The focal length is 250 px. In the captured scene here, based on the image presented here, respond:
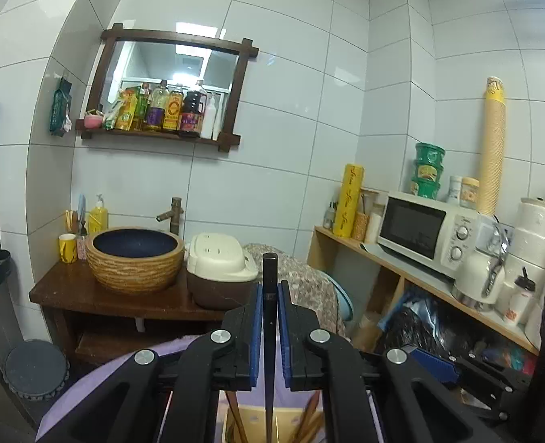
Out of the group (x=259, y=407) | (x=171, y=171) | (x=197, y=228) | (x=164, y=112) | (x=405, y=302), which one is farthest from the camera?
(x=197, y=228)

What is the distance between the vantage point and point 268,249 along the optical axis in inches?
45.60

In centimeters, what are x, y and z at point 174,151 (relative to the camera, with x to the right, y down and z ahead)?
(-43.8, -31.7, 101.7)

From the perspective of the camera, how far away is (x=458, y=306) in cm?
55.7

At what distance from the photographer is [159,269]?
2.362 feet

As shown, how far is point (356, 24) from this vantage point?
1149 mm

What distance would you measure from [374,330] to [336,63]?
1.439 metres

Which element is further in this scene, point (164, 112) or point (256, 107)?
point (256, 107)

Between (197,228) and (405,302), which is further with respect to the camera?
(197,228)

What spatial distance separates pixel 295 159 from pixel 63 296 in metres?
1.181

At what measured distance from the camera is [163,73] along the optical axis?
0.907m

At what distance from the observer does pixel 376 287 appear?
1106 millimetres

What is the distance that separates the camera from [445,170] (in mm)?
1029

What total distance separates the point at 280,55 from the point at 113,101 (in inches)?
33.56

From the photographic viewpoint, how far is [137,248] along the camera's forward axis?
3.027ft

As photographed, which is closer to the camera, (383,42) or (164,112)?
(164,112)

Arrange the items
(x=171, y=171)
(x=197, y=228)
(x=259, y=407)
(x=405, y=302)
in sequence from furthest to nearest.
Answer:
(x=197, y=228), (x=171, y=171), (x=405, y=302), (x=259, y=407)

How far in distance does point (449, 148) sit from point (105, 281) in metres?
1.607

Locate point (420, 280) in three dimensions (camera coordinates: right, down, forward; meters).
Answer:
(0.501, 0.198, 0.715)

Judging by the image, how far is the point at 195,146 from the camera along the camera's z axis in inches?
41.29

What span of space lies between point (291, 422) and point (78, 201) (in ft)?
3.869

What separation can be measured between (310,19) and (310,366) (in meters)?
1.568

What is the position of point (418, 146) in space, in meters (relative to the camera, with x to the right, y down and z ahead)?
(0.639, -0.332, 0.913)
